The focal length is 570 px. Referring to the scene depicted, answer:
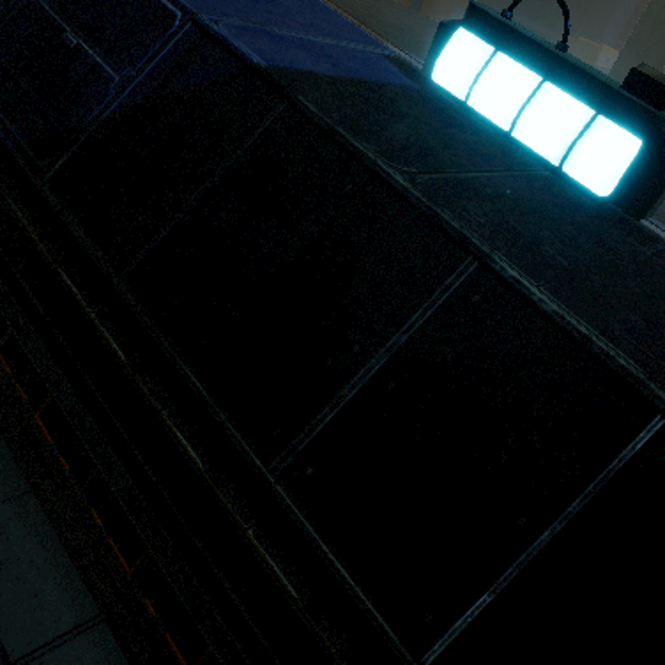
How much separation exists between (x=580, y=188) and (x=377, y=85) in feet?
3.27

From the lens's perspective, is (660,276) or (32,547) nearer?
(660,276)

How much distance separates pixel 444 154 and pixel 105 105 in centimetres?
138

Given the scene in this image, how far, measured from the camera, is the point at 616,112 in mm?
2152

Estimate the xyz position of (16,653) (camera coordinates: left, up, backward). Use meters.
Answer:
(1.25, -1.31, -2.49)

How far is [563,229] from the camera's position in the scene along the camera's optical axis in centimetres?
195

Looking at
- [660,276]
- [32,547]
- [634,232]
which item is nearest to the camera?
[660,276]

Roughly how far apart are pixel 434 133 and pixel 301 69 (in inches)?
22.6

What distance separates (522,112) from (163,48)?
4.91 feet

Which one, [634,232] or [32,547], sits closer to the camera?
[634,232]

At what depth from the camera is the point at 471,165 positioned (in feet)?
7.00

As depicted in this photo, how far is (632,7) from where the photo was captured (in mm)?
24902

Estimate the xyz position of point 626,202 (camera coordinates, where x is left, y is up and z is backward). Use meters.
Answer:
(-1.22, 0.54, -2.19)

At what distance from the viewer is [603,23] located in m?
24.4

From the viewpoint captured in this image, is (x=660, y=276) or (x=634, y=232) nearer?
(x=660, y=276)

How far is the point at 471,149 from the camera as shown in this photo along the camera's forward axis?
2288 mm

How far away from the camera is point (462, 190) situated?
190 cm

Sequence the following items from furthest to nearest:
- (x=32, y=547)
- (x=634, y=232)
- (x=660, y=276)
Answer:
(x=32, y=547), (x=634, y=232), (x=660, y=276)

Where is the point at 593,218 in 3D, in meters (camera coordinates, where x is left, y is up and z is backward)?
(-1.06, 0.46, -2.16)

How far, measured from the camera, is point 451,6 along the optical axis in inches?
702

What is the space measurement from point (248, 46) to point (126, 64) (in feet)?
1.76

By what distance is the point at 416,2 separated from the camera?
17.8 metres

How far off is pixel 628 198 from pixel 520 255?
89 centimetres
